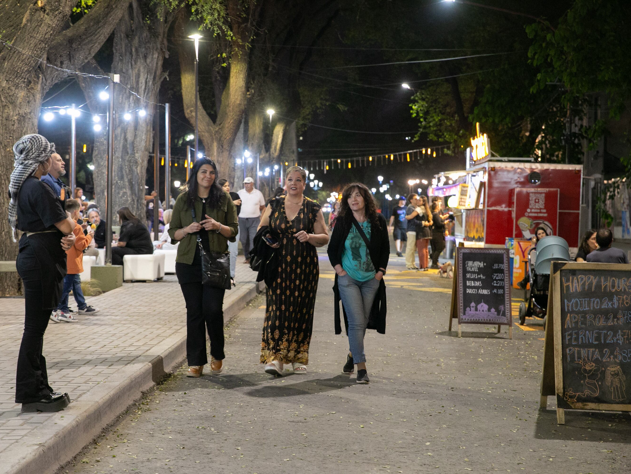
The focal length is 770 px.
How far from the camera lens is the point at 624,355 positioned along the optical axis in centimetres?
612

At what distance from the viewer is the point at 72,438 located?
490 cm

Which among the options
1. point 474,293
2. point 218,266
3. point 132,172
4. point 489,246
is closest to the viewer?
point 218,266

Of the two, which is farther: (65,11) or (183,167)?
(183,167)

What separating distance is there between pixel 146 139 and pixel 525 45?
14.3 meters

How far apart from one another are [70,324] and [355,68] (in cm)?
4358

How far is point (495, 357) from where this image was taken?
29.1ft

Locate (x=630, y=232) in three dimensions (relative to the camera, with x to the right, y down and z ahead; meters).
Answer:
(12.41, -0.18, 30.73)

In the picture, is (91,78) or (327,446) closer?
(327,446)

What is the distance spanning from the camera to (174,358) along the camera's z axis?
8088 mm

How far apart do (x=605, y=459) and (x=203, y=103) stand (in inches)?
1486

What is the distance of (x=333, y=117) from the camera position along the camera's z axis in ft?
250

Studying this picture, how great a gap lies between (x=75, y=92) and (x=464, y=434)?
34816 millimetres

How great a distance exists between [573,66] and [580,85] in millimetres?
418

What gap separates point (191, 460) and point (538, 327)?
25.5 feet

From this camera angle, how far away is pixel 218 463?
4.83 meters

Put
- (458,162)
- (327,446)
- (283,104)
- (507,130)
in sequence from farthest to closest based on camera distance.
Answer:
(458,162)
(283,104)
(507,130)
(327,446)

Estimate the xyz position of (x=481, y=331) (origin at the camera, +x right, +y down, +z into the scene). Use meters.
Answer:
(2.34, 1.34, 11.00)

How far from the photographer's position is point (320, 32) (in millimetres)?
36352

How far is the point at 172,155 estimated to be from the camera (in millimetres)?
59399

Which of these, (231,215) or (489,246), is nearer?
(231,215)

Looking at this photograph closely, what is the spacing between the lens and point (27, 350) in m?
5.22

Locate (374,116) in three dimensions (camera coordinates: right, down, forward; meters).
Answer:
(5.58, -11.33, 72.84)
